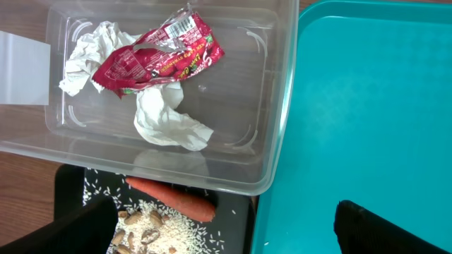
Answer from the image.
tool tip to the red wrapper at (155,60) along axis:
0.196 meters.
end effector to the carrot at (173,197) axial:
0.157 meters.
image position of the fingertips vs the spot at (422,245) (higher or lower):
Higher.
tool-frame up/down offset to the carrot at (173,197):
0.142 meters down.
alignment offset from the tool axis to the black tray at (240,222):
0.019 meters to the right, then 0.179 meters down.
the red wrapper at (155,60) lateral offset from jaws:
0.080 meters to the left.
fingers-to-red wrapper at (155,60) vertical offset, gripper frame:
0.027 meters up.
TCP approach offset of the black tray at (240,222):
0.150 meters.
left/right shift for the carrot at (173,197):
0.069 meters to the left.
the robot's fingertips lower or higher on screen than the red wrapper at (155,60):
Lower.
